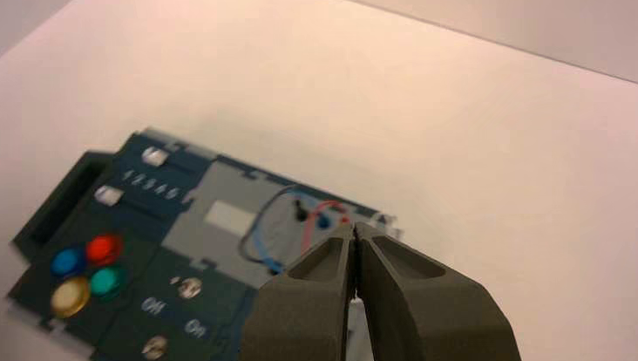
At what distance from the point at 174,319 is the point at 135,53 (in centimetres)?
46.7

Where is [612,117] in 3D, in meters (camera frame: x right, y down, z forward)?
(0.387, -0.083, 0.471)

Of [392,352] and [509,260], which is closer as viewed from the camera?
[392,352]

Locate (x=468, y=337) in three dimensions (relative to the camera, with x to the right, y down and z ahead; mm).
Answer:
(28, 30, 69)

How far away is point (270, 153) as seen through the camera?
49.4cm

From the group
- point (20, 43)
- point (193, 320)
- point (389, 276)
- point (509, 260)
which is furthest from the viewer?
point (20, 43)

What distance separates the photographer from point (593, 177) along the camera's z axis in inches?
17.12

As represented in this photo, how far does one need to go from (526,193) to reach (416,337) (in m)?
0.431

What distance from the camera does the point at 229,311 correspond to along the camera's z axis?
1.064 ft

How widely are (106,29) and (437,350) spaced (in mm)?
753

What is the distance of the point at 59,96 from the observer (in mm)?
581

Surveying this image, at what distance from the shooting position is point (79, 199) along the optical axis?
41.3 cm

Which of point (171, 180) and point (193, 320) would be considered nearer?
point (193, 320)

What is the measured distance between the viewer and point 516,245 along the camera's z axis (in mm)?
407

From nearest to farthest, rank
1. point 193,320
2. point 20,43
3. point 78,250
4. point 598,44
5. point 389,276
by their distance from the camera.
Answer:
point 389,276 → point 193,320 → point 78,250 → point 598,44 → point 20,43

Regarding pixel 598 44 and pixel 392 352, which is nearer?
pixel 392 352

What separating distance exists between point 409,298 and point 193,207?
32.8 cm

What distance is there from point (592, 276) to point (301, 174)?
1.129ft

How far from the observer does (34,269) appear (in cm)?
36.1

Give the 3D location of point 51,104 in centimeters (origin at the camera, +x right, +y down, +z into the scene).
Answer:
(-41.0, -11.8, 57.5)

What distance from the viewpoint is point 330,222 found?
13.72 inches

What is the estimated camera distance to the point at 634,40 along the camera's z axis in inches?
17.90

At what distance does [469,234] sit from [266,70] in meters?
0.370
